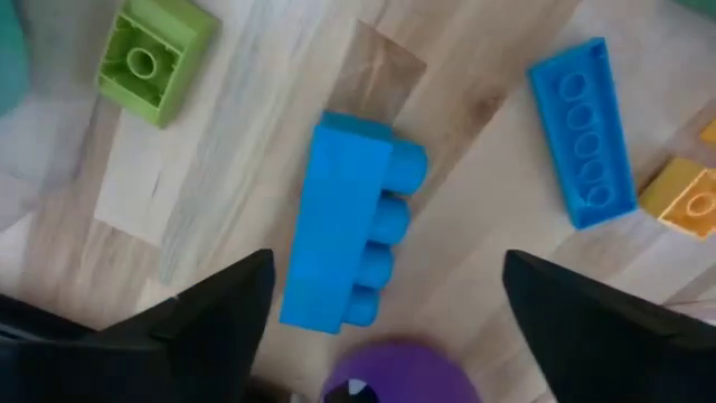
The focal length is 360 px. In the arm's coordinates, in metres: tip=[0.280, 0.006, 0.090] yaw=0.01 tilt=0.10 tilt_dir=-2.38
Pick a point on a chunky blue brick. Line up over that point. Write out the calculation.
Chunky blue brick: pixel (348, 222)
Where the gripper would land: (392, 181)
Offset right in the picture ≈ -0.022 m
Offset up in the picture ≈ -0.022 m
Picture right, in the arm's axes = (cos(yaw), sin(yaw)) = (cos(0.01), sin(0.01)) = (1.000, 0.010)
Picture up, in the arm's axes = (-sin(yaw), cos(yaw)) = (-0.010, 1.000)
Move = offset right × picture right + offset up × picture up = -0.022 × (1.000, 0.010) + (-0.022) × (-0.010, 1.000) = (-0.022, -0.022) m
Target = tip + move = (0.280, 0.006) + (-0.022, -0.022) = (0.258, -0.016) m
Length of the move = √((-0.022)² + (-0.022)²) = 0.031 m
Lined up before moving (within 0.02 m)? 0.031 ≥ 0.02, so no
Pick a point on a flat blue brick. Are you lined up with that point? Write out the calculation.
Flat blue brick: pixel (582, 132)
Where the gripper would land: (392, 181)
Offset right in the picture ≈ 0.093 m
Offset up in the picture ≈ 0.021 m
Picture right, in the arm's axes = (cos(yaw), sin(yaw)) = (cos(0.01), sin(0.01)) = (1.000, 0.010)
Picture up, in the arm's axes = (-sin(yaw), cos(yaw)) = (-0.010, 1.000)
Move = offset right × picture right + offset up × picture up = 0.093 × (1.000, 0.010) + 0.021 × (-0.010, 1.000) = (0.093, 0.022) m
Target = tip + move = (0.280, 0.006) + (0.093, 0.022) = (0.373, 0.028) m
Length of the move = √(0.093² + 0.022²) = 0.096 m
Lined up (within 0.02 m)? 0.096 ≥ 0.02, so no
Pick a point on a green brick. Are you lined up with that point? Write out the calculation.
Green brick: pixel (151, 55)
Where the gripper would land: (392, 181)
Offset right in the picture ≈ -0.109 m
Offset up in the picture ≈ 0.058 m
Picture right, in the arm's axes = (cos(yaw), sin(yaw)) = (cos(0.01), sin(0.01)) = (1.000, 0.010)
Picture up, in the arm's axes = (-sin(yaw), cos(yaw)) = (-0.010, 1.000)
Move = offset right × picture right + offset up × picture up = -0.109 × (1.000, 0.010) + 0.058 × (-0.010, 1.000) = (-0.110, 0.057) m
Target = tip + move = (0.280, 0.006) + (-0.110, 0.057) = (0.170, 0.063) m
Length of the move = √((-0.110)² + 0.057²) = 0.124 m
Lined up (within 0.02 m)? 0.124 ≥ 0.02, so no
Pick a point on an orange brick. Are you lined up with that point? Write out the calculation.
Orange brick: pixel (685, 196)
Where the gripper would land: (392, 181)
Offset right in the picture ≈ 0.150 m
Offset up in the picture ≈ -0.009 m
Picture right, in the arm's axes = (cos(yaw), sin(yaw)) = (cos(0.01), sin(0.01)) = (1.000, 0.010)
Picture up, in the arm's axes = (-sin(yaw), cos(yaw)) = (-0.010, 1.000)
Move = offset right × picture right + offset up × picture up = 0.150 × (1.000, 0.010) + (-0.009) × (-0.010, 1.000) = (0.150, -0.007) m
Target = tip + move = (0.280, 0.006) + (0.150, -0.007) = (0.430, -0.001) m
Length of the move = √(0.150² + (-0.007)²) = 0.150 m
Lined up (within 0.02 m)? 0.150 ≥ 0.02, so no
